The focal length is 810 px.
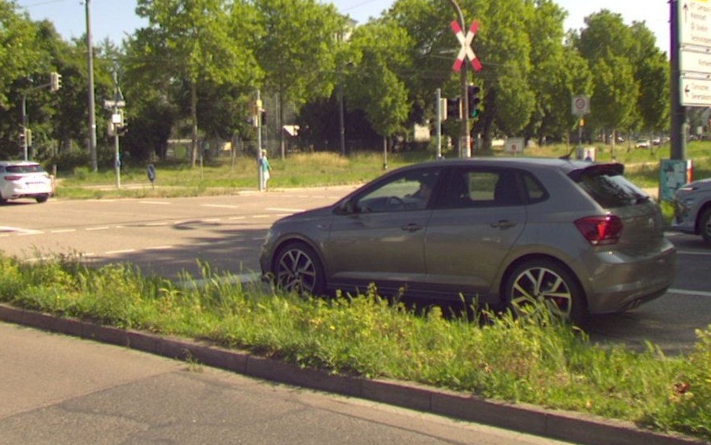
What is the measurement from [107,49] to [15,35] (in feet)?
45.4

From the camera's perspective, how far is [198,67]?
48.9 m

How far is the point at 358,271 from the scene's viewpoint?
25.7 ft

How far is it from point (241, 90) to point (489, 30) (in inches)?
795

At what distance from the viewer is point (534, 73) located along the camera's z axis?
69.4 m

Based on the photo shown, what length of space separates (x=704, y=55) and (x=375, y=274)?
43.4ft

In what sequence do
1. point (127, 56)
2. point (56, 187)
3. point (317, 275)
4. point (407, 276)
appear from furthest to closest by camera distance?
point (127, 56), point (56, 187), point (317, 275), point (407, 276)

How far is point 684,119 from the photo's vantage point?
18.0m

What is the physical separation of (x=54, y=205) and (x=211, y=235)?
431 inches

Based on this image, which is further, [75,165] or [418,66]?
[418,66]

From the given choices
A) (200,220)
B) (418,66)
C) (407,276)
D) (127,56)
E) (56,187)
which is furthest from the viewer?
(418,66)

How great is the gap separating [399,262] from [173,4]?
46848 mm

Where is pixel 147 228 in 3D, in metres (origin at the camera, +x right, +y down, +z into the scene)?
(-4.32, 0.12, 16.57)

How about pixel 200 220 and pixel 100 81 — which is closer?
pixel 200 220

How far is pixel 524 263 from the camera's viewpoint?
6863mm

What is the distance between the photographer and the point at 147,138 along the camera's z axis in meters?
58.7

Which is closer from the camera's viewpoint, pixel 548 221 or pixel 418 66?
pixel 548 221

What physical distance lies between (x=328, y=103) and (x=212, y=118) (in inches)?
646

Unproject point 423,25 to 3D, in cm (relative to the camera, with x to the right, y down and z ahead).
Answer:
(572, -1644, 6968)

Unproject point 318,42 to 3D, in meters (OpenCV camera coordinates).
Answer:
(-2.66, -12.15, 55.76)

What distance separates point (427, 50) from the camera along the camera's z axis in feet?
229

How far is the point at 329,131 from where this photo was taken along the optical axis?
74437 mm

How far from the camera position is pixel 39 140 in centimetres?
5389
